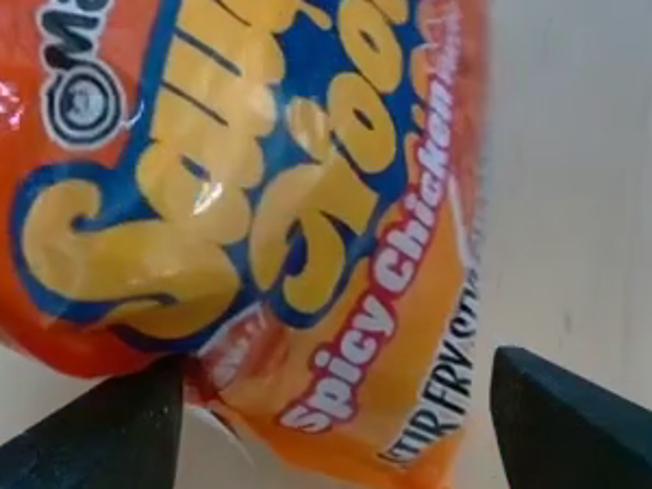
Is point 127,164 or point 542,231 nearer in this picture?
point 127,164

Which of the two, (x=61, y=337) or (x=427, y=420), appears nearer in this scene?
(x=61, y=337)

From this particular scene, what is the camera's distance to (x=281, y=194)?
0.09 meters

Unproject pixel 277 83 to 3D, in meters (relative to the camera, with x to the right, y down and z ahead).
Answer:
(-0.006, -0.020, 0.089)

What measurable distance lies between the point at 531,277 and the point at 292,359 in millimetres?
85

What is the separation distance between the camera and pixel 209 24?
0.09 meters

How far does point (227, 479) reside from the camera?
0.439 feet

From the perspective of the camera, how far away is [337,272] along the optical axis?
0.310ft

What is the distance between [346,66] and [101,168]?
38mm

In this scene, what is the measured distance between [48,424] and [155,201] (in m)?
0.03

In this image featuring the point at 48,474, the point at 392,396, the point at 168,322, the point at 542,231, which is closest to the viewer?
the point at 48,474

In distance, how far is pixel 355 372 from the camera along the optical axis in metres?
0.10

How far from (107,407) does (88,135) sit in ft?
0.10

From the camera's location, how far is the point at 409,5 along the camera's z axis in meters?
0.11

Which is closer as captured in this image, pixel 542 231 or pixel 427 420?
pixel 427 420

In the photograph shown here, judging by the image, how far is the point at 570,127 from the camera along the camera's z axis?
18.3 centimetres

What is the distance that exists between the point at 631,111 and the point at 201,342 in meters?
0.14

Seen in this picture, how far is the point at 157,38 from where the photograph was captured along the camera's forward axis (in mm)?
81

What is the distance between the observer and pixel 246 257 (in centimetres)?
8.4

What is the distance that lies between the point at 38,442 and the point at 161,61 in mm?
44

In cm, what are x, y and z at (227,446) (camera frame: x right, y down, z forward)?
(-2.0, 4.0, 13.6)

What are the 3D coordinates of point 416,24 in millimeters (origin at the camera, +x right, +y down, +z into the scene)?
(14, -34, 111)

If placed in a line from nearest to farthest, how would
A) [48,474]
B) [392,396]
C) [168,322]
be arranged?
[48,474] < [168,322] < [392,396]
